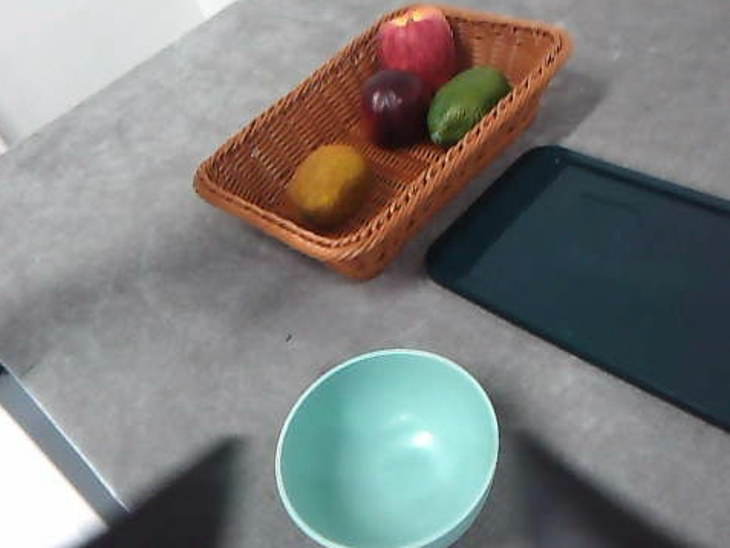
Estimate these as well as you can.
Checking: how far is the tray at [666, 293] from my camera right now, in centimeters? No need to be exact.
44 centimeters.
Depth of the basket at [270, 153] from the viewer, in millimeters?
600 millimeters.
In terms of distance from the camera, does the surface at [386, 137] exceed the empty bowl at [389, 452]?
Yes.
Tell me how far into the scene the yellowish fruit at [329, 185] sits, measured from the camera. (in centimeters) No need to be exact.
52 centimeters.
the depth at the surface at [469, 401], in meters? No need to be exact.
0.38 meters.
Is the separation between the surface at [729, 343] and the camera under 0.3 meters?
No.
